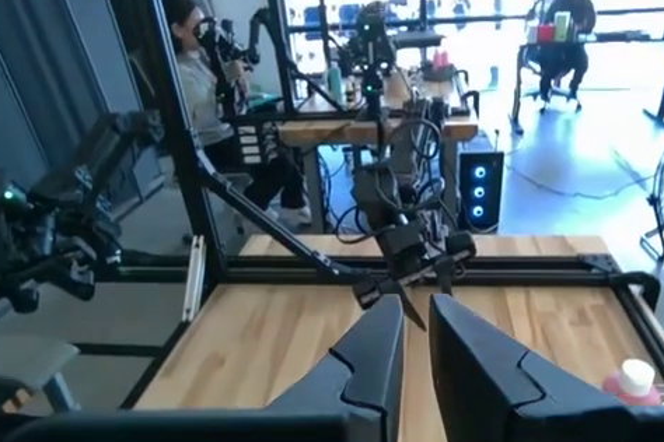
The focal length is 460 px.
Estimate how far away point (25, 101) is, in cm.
254.6
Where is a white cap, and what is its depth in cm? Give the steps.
Location: (638, 374)
Opposite edges: (637, 360), (637, 396)
Apparent span = 396 - 360 = 36 px
Physical span: about 3.3 cm
Depth = focal length * physical span / apparent span = 460 * 3.3 / 36 = 42.2 cm
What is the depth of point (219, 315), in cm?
80.1
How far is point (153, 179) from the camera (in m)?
3.699
